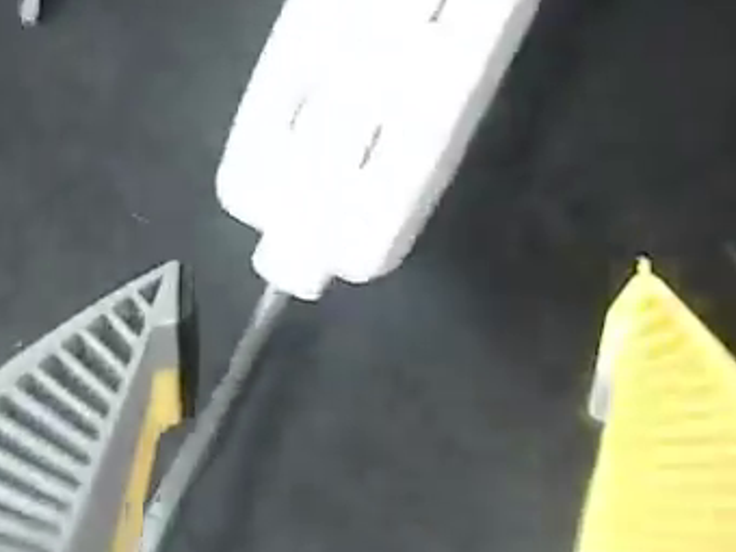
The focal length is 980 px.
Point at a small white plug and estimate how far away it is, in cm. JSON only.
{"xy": [405, 16], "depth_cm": 13.6}
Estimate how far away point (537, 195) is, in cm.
14.6
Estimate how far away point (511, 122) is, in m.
0.148
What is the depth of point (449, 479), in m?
0.150
